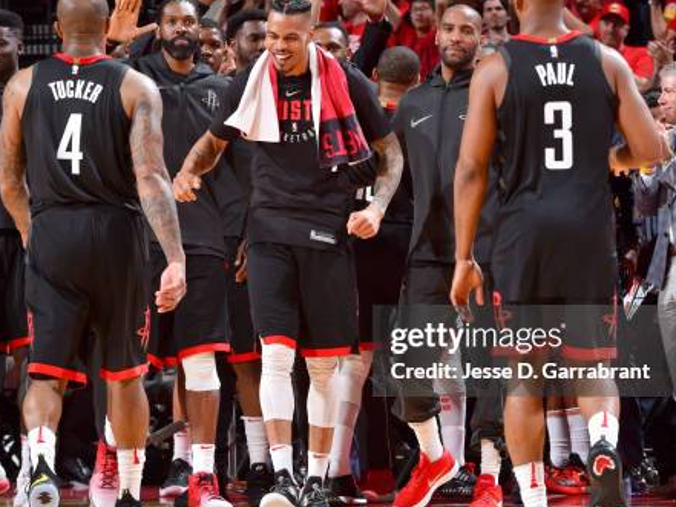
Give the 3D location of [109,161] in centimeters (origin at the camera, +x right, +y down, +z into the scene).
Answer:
(-96, -39, 1399)

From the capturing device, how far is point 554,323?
13.0 metres

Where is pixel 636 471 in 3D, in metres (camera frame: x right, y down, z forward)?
(1.71, 1.24, 19.03)

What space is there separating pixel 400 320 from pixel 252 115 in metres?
2.48

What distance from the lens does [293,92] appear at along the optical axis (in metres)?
16.0

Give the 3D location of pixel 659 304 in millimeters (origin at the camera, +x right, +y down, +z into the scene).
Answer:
(1849, 291, 19155)

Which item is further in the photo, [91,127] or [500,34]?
[500,34]

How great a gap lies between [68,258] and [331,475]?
447cm

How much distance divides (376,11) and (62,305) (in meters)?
7.14

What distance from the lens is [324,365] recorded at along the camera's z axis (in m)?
15.9

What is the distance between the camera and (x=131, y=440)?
1415cm

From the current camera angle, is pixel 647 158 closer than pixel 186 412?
Yes

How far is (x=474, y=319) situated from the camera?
18.7 m

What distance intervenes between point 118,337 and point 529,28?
220cm

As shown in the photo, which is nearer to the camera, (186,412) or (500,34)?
(186,412)

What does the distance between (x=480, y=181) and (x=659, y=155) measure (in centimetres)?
71

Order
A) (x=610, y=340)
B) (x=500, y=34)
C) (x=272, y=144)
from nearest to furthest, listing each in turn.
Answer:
(x=610, y=340)
(x=272, y=144)
(x=500, y=34)

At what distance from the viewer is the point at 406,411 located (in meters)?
17.1

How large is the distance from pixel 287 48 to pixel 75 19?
1.79 meters

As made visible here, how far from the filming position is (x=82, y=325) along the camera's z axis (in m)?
13.9

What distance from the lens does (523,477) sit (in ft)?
42.7

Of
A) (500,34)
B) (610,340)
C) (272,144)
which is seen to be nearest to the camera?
(610,340)

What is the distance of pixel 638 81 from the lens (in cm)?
2189
